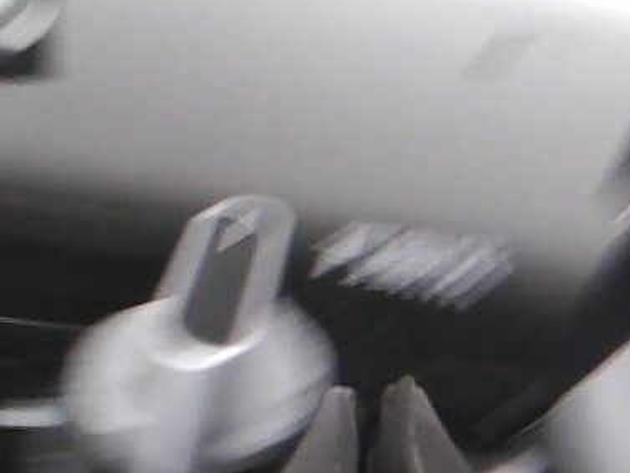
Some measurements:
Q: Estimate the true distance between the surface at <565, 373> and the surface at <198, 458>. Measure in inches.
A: Straight line: 4.6 in.
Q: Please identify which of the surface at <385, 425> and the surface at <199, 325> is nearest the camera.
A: The surface at <385, 425>, I think.
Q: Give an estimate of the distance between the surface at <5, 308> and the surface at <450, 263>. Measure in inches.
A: They're about 4.9 in apart.
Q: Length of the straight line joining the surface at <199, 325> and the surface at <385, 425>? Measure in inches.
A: About 1.9 in, straight-line.
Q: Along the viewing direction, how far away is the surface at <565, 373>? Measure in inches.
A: Approximately 8.7 in.
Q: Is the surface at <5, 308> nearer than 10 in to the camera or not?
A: yes
